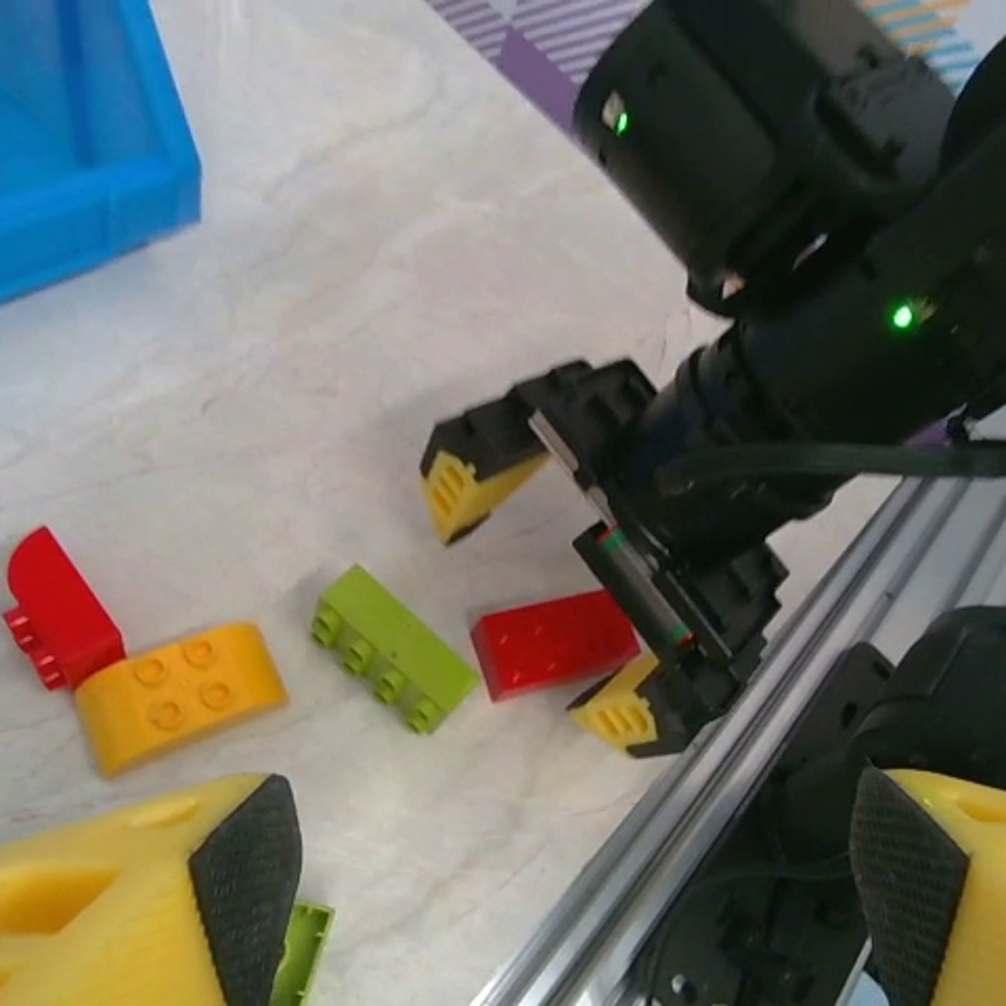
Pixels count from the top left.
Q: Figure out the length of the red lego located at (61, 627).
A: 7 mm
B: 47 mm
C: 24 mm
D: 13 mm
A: B
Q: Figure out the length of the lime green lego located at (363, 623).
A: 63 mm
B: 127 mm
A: A
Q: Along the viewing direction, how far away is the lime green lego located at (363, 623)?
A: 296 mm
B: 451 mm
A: A
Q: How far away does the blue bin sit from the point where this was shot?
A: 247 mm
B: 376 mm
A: B
